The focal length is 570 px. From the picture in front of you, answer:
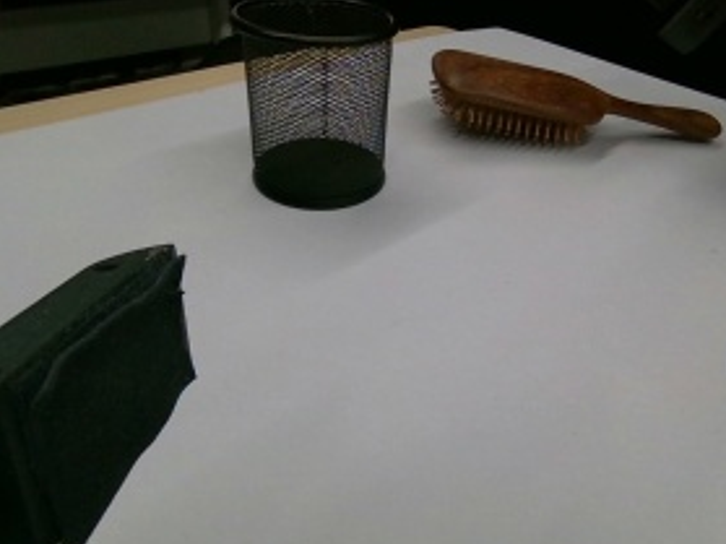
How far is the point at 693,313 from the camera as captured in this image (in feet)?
0.890

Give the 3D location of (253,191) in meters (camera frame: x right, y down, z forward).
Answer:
(-0.065, -0.049, 0.352)

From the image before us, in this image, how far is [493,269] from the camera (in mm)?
296

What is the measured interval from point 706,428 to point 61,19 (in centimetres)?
171.9

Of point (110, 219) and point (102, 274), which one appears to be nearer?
point (102, 274)

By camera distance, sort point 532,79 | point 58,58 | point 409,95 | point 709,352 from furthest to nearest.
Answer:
point 58,58
point 409,95
point 532,79
point 709,352

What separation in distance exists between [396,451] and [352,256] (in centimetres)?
12.1

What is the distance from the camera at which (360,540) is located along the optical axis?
0.184 meters

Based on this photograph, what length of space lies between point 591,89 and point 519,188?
4.50 inches

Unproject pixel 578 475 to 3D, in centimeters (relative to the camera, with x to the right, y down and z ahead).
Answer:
(8.0, 7.5, 20.1)

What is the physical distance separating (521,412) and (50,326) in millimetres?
190

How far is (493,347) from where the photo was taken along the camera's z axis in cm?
25.1

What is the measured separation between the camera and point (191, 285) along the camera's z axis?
282 mm

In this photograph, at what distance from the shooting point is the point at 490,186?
36.6 centimetres

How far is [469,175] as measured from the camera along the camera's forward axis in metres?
0.377

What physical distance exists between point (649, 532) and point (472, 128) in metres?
0.320

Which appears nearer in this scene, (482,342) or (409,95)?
(482,342)

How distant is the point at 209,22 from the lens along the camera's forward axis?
1.740 meters

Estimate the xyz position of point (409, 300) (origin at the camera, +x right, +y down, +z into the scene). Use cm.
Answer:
(2.4, 1.4, 27.6)

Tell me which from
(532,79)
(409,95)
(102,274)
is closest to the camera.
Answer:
(102,274)

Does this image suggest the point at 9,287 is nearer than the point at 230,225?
Yes

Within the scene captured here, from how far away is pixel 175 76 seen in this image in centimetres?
52.8

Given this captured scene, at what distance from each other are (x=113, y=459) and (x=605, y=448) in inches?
7.39
